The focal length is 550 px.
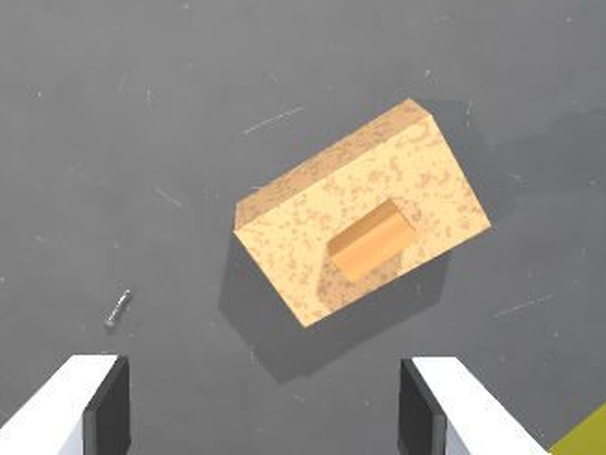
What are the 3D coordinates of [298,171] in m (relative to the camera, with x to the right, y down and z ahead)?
(-0.003, -0.035, 0.342)

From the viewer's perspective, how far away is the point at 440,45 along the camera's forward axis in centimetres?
32.7

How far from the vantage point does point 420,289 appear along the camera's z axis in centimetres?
39.7

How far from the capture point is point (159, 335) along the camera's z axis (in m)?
0.40

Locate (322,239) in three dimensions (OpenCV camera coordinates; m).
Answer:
(0.011, 0.007, 0.323)

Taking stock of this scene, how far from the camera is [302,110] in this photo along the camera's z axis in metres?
0.34

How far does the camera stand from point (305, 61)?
0.33 m

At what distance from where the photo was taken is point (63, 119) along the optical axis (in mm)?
327

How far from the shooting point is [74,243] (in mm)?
362

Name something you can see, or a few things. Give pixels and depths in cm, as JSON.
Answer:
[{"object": "block", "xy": [372, 241], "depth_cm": 30.4}, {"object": "box", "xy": [350, 193], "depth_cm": 31.2}, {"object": "bolt", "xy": [119, 307], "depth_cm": 37.8}]

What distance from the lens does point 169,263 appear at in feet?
1.23
